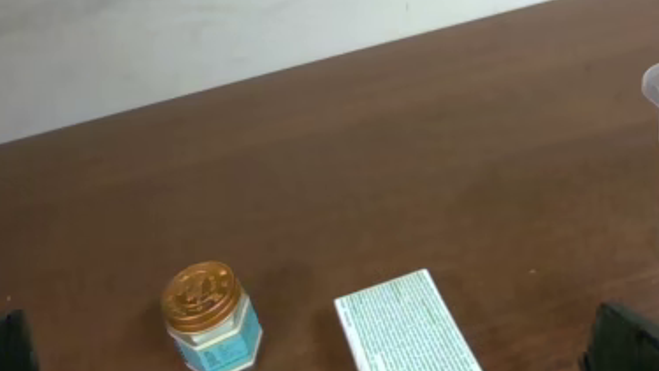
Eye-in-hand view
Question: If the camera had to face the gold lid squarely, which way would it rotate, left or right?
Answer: Left

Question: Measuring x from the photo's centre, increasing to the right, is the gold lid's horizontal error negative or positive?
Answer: Negative

